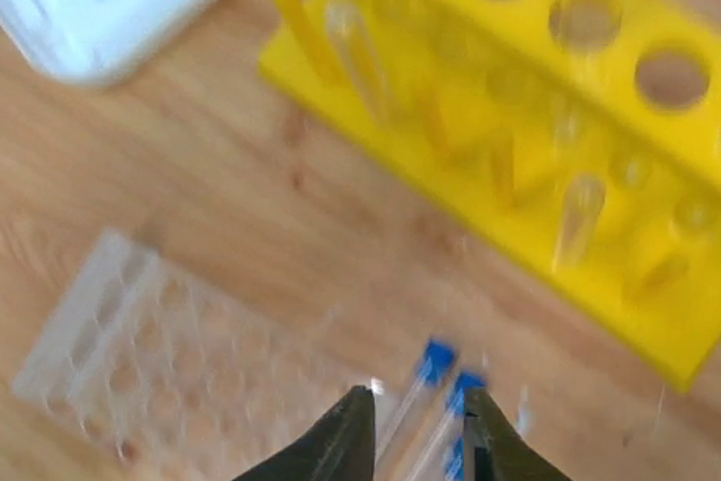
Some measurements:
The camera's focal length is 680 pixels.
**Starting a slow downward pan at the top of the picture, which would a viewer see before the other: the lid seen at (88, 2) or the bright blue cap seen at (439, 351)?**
The lid.

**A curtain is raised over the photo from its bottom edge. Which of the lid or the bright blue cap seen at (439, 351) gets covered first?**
The bright blue cap.

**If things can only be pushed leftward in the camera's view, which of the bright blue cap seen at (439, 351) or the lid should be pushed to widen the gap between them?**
The lid.

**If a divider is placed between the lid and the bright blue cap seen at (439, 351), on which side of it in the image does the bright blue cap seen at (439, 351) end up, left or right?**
Right.

